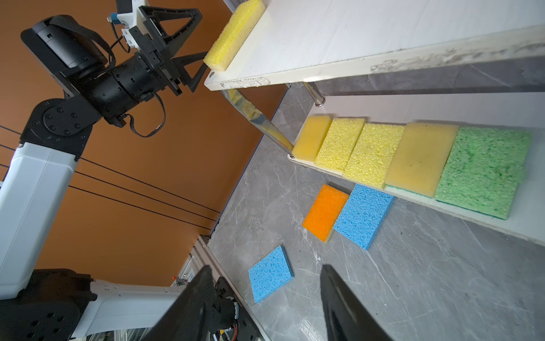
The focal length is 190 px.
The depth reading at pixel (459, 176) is 10.9 inches.
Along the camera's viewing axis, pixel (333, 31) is 6.6 inches out.
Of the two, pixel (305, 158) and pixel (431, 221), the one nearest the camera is pixel (431, 221).
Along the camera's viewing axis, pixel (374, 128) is 15.4 inches out.
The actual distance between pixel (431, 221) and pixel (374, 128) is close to 7.3 inches.
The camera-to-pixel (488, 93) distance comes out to 12.1 inches.
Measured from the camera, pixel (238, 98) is 15.0 inches away.
